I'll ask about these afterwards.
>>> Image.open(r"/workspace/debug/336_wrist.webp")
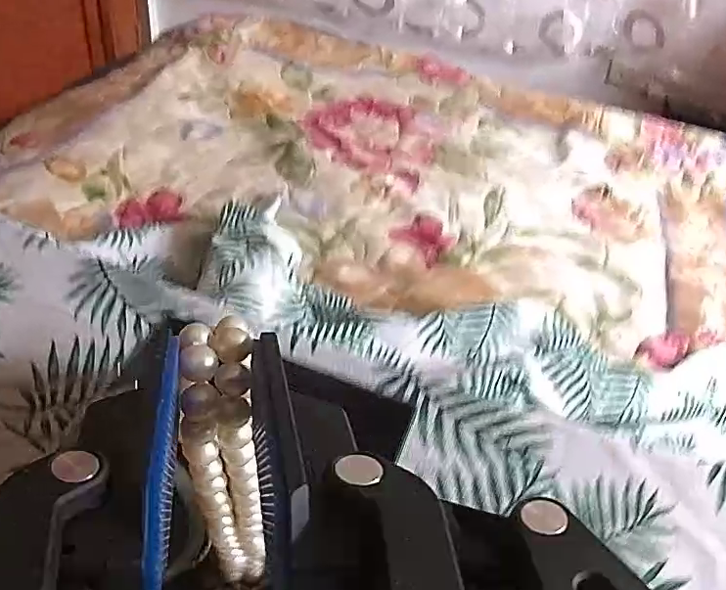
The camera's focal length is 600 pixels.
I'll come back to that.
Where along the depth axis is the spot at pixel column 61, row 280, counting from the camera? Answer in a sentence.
The distance between the camera and the spot at pixel column 61, row 280 comes out to 14.3 inches.

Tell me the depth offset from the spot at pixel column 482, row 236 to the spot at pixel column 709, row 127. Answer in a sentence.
The spot at pixel column 709, row 127 is more remote from the camera than the spot at pixel column 482, row 236 by 33.4 inches.

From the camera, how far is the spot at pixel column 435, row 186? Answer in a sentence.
The image puts the spot at pixel column 435, row 186 at a depth of 38.2 inches.

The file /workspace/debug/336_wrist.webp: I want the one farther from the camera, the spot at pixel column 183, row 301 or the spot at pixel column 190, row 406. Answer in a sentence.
Of the spot at pixel column 183, row 301 and the spot at pixel column 190, row 406, the one farther from the camera is the spot at pixel column 183, row 301.

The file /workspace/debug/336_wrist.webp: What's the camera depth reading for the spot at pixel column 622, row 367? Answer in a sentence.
The camera is separated from the spot at pixel column 622, row 367 by 27.5 inches.

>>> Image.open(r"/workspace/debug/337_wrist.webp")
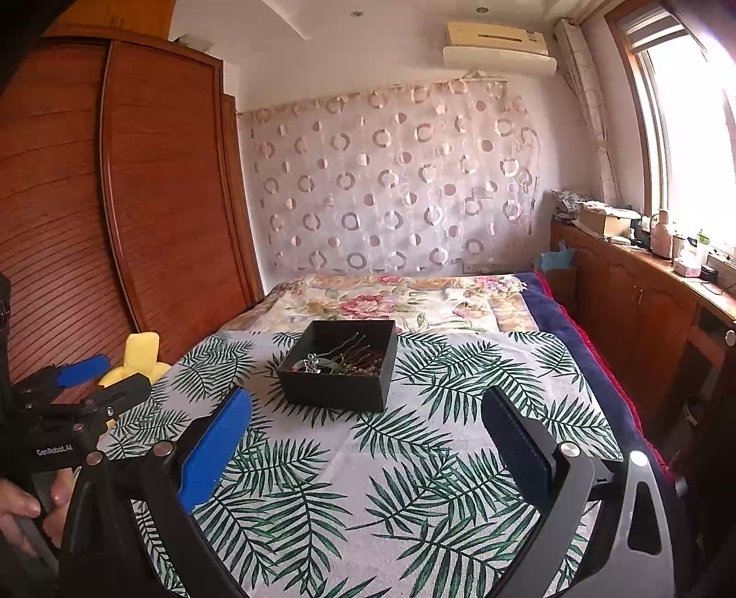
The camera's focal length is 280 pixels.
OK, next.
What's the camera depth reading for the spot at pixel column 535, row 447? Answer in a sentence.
The image puts the spot at pixel column 535, row 447 at a depth of 2.6 inches.

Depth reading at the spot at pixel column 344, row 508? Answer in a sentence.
The camera sees the spot at pixel column 344, row 508 at a depth of 8.2 inches.

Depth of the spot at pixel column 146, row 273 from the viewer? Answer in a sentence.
Along the camera's viewing axis, the spot at pixel column 146, row 273 is 31.6 inches out.

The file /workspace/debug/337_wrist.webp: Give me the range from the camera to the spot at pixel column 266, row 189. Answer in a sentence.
The spot at pixel column 266, row 189 sits 83.9 inches from the camera.

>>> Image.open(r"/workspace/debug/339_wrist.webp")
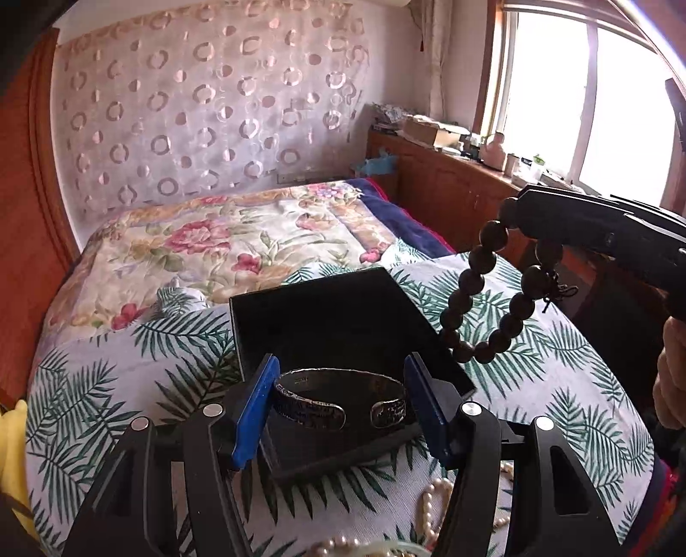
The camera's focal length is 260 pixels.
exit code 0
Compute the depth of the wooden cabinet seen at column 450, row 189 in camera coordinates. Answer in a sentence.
Seen from the camera, the wooden cabinet seen at column 450, row 189 lies at a depth of 54.5 inches.

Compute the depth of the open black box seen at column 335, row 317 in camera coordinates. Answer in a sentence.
From the viewpoint of this photo, the open black box seen at column 335, row 317 is 8.4 inches away.

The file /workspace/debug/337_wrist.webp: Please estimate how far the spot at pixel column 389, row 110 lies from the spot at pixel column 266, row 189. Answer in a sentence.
distance from the spot at pixel column 389, row 110 to the spot at pixel column 266, row 189 is roughly 46.9 inches

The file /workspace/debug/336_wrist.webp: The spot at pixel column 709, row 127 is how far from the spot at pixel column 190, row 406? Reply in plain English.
Straight-line distance, the spot at pixel column 190, row 406 to the spot at pixel column 709, row 127: 82.5 inches.

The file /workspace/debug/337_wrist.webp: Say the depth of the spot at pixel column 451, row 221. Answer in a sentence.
The distance from the camera to the spot at pixel column 451, row 221 is 78.7 inches.

